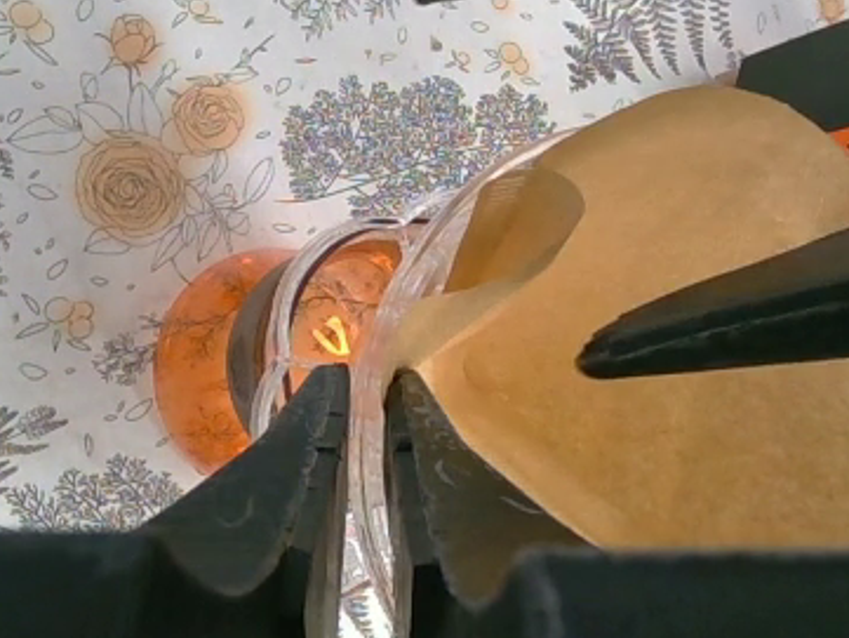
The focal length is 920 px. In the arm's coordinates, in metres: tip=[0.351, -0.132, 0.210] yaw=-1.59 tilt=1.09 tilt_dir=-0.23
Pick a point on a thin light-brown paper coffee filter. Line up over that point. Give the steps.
Thin light-brown paper coffee filter: at (694, 182)
Going straight down, the gripper lands at: (365, 391)
Offset right in the picture ~ 0.042 m
Offset up in the picture ~ 0.032 m
Picture right, in the arm's axes = (cos(yaw), sin(yaw)) = (cos(-1.59), sin(-1.59)) = (-0.019, -1.000)
Picture up, in the arm's axes = (-sin(yaw), cos(yaw)) = (1.000, -0.019)
Move = offset right * picture right + offset up * picture up = 0.042 * (-0.019, -1.000) + 0.032 * (1.000, -0.019) = (0.031, -0.043) m
Target = tip + move = (0.351, -0.132) + (0.031, -0.043) = (0.382, -0.175) m
Length of the move = sqrt(0.031**2 + (-0.043)**2) = 0.053 m
Lined up already (within 0.02 m)? 0.053 >= 0.02, so no
